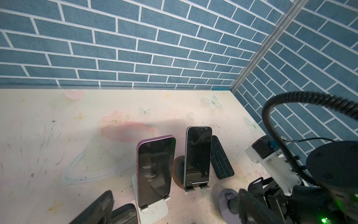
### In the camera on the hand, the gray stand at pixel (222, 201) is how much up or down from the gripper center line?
down 23.7 centimetres

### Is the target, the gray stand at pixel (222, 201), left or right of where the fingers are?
right

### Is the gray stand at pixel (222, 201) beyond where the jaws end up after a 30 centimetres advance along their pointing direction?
no

